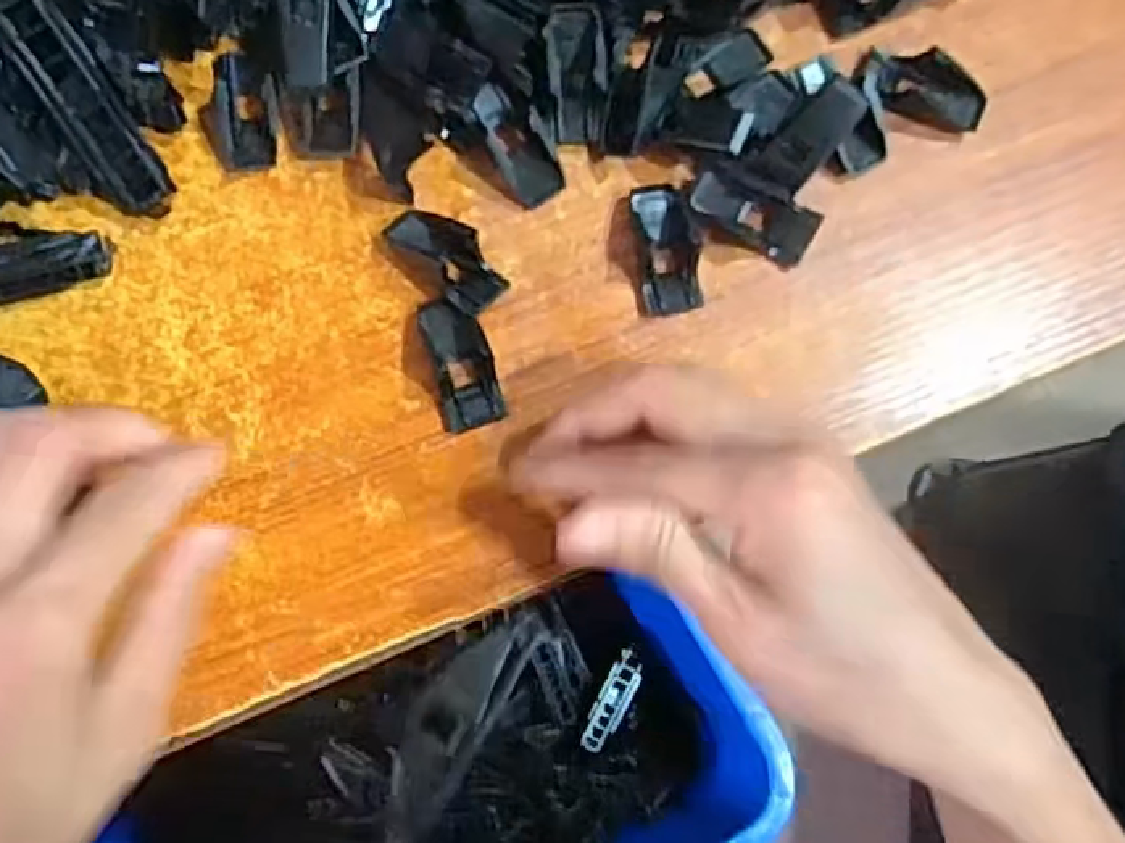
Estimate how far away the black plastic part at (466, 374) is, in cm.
30.8
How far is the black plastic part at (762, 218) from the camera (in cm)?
31.6
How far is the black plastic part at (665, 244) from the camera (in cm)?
31.8
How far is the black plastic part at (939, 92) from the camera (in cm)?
32.7
